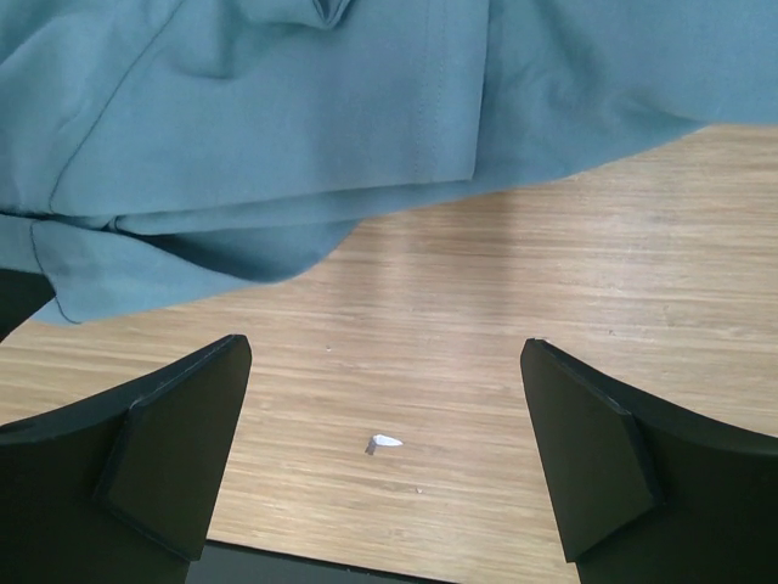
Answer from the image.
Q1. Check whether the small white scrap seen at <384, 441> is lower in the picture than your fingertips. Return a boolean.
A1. True

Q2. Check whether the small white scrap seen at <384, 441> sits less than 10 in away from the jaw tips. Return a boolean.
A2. True

